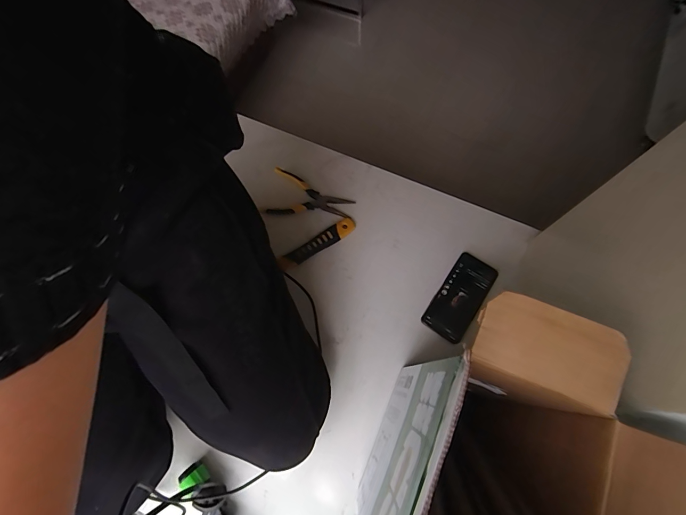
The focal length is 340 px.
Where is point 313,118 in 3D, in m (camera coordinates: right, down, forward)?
(-0.188, -0.883, 2.172)

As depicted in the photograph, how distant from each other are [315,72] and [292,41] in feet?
0.696

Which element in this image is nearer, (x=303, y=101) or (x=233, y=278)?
(x=233, y=278)

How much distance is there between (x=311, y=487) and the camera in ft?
1.792

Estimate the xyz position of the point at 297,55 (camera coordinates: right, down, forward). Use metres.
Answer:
(-0.270, -1.208, 2.046)

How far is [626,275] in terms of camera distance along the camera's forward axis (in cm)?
58.5

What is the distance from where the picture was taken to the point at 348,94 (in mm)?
2036

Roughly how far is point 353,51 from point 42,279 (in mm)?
2198

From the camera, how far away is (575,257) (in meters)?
0.627

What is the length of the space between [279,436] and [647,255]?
2.054 ft

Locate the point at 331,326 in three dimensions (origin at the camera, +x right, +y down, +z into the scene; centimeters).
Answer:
(-2.2, 12.6, 62.7)

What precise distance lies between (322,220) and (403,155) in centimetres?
158.5

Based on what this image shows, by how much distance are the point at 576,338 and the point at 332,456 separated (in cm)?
44.1

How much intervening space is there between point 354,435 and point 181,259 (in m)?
0.407

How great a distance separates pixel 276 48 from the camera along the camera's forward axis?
207.0cm

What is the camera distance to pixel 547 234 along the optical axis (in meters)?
0.658

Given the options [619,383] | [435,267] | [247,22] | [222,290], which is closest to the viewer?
[619,383]

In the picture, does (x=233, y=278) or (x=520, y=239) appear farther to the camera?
(x=520, y=239)

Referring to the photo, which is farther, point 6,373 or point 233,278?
point 233,278

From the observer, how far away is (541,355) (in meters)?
0.265

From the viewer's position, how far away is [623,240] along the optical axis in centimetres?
56.6

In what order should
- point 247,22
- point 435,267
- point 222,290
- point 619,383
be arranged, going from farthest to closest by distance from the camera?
point 247,22
point 435,267
point 222,290
point 619,383

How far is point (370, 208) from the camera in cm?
70.5
